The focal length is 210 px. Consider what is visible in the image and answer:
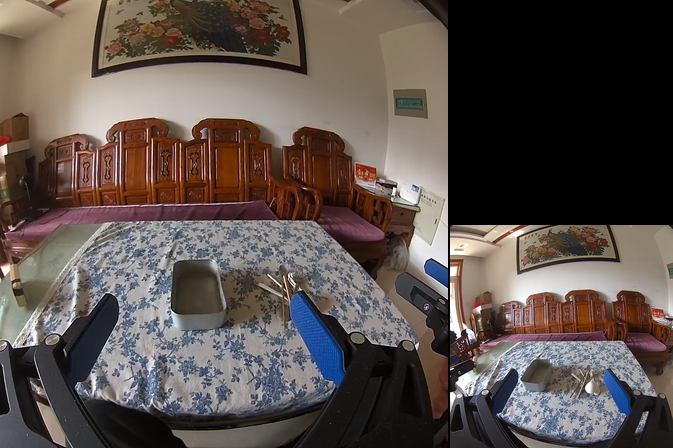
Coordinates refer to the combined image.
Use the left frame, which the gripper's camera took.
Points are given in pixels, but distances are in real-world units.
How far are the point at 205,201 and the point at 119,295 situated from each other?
116.4 centimetres

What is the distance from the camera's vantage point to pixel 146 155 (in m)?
1.492

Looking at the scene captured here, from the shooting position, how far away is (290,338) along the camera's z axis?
0.406 meters

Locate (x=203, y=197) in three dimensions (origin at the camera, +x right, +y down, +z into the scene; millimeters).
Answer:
(-156, -205, 1587)

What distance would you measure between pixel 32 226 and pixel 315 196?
6.228ft

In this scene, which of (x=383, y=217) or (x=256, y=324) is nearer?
(x=256, y=324)

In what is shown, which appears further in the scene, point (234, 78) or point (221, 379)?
point (234, 78)

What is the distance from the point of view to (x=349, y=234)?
1141 millimetres

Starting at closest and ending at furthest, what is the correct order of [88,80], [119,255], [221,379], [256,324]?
[221,379], [256,324], [119,255], [88,80]

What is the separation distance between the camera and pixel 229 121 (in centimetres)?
148.5

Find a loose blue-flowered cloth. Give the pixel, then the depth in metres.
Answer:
(238, 362), 0.351 metres

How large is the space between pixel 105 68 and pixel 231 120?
1170 mm

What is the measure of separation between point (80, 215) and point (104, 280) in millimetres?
1061

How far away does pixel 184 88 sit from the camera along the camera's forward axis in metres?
1.390

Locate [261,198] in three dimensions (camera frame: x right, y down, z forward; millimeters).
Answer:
(293, -198, 1636)

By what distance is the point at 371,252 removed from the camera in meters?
1.194

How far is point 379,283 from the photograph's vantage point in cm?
129.4

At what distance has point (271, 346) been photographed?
0.389 meters
